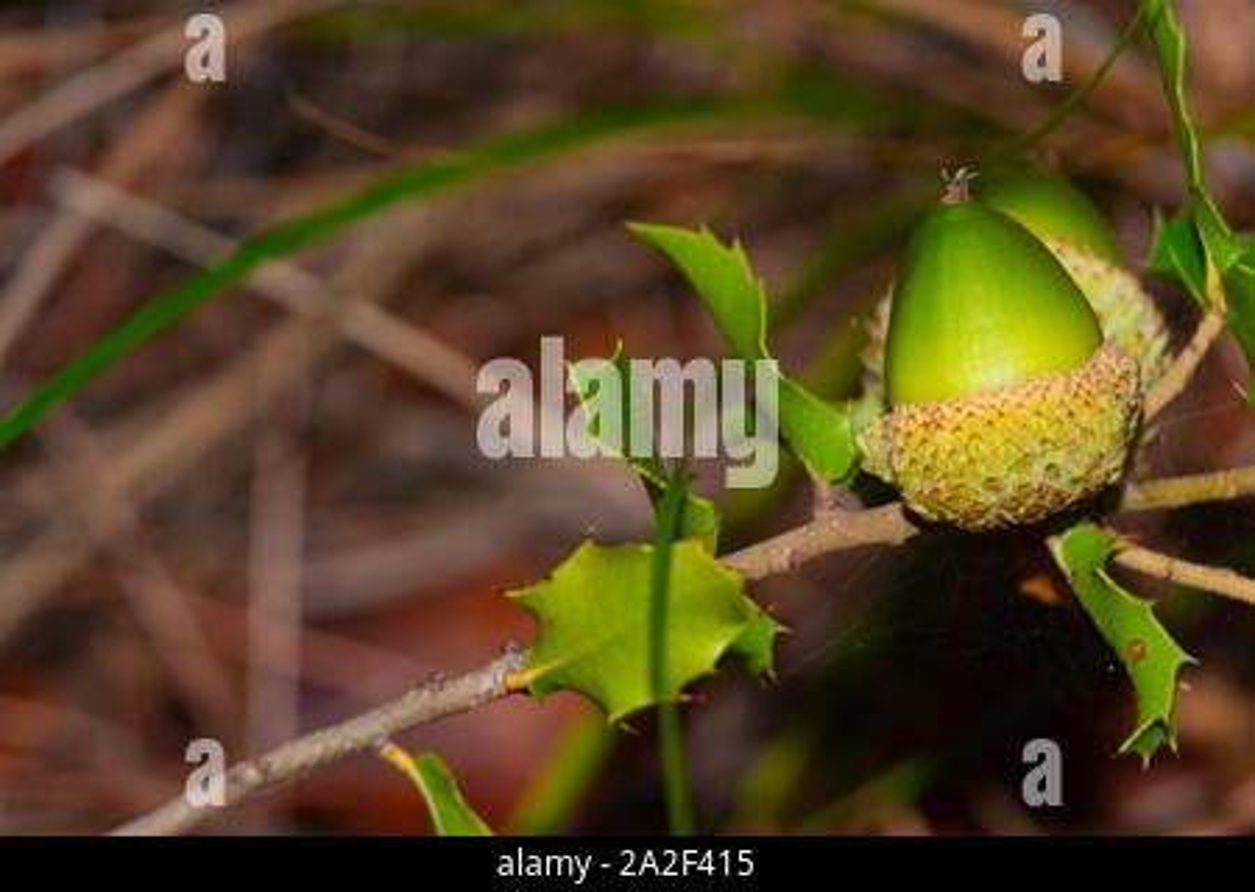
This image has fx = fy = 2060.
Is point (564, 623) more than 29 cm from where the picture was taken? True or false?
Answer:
false
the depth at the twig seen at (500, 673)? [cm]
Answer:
15.5 cm.
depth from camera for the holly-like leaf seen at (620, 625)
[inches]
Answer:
6.0 in, roughly.
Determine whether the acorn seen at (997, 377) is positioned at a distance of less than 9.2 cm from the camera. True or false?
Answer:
false
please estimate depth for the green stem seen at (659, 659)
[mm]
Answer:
Looks like 148 mm.
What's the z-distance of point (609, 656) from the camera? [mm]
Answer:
Around 151 mm.
